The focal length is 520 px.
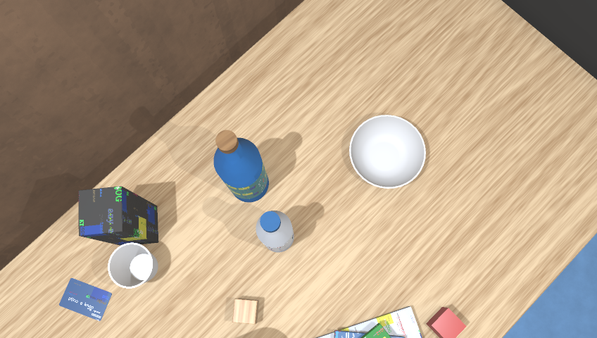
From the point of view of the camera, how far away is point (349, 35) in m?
1.080

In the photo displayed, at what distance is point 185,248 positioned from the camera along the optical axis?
0.985 meters

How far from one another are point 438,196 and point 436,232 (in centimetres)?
7.0

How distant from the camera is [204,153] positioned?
1.027m

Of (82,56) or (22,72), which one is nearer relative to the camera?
(22,72)

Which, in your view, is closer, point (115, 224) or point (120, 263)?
point (115, 224)

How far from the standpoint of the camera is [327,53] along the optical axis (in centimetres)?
107.2

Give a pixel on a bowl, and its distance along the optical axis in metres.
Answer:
[387, 151], 1.018 metres

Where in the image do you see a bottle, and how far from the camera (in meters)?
(240, 167), 0.791 meters

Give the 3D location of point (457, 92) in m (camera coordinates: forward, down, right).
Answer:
(1.048, -0.155, 0.322)

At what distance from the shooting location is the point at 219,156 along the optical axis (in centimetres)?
79.7

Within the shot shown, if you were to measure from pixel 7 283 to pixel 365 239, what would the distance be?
682 mm

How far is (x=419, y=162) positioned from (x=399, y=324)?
301mm

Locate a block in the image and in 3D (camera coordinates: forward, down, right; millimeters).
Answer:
(445, 324), at (906, 272, 258)

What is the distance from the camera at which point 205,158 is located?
3.363 feet

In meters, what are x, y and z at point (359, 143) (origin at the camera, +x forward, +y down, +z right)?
(1.008, -0.050, 0.119)

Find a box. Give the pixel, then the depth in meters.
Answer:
(117, 216), 0.799 meters

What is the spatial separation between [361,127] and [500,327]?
44.7cm

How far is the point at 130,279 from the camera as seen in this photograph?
0.949 meters

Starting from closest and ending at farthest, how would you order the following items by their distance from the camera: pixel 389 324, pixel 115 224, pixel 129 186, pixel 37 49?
pixel 37 49 < pixel 115 224 < pixel 389 324 < pixel 129 186

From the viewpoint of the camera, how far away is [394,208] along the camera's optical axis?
997mm
